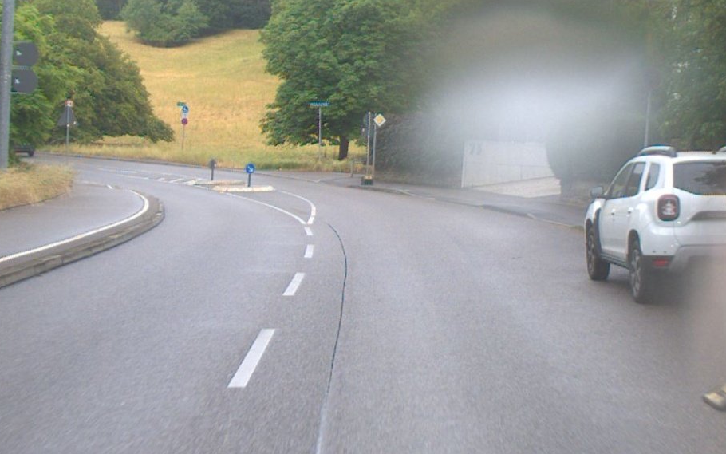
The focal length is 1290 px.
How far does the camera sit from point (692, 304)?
1398cm

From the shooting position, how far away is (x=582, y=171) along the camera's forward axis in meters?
38.9

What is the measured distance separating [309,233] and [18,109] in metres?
13.4

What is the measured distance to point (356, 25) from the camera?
78563mm

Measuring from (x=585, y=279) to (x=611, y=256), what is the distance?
0.53 metres

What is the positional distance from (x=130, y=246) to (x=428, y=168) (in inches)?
1331

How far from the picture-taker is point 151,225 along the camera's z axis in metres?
27.8

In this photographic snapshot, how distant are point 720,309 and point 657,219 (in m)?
1.14

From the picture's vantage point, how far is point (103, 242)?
2122 cm

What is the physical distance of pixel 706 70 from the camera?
24.7 meters

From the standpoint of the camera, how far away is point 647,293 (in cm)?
1420

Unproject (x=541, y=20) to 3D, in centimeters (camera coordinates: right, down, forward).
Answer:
(814, -897, 5807)

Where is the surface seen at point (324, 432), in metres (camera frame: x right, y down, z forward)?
(-0.22, 1.10, 7.31)

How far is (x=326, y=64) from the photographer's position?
76.6 meters

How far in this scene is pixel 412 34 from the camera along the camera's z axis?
257ft

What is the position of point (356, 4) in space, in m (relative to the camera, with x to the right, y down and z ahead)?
(-0.40, -12.87, 77.73)
